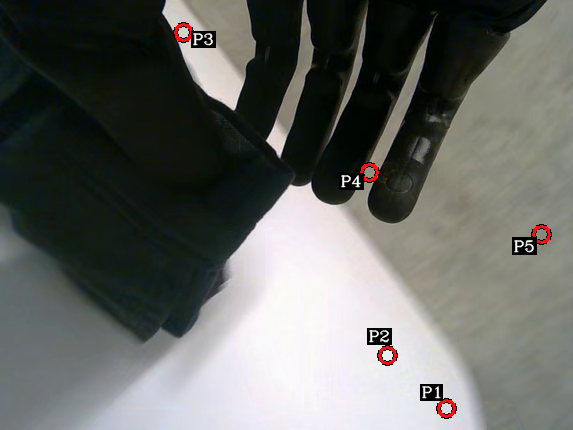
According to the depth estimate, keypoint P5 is 541 millimetres from the camera.
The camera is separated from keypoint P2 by 399 millimetres.
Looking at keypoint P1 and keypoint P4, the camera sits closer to keypoint P1.
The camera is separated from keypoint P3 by 580 millimetres.
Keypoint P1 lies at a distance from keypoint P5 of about 304 millimetres.
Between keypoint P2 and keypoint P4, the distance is 317 millimetres.
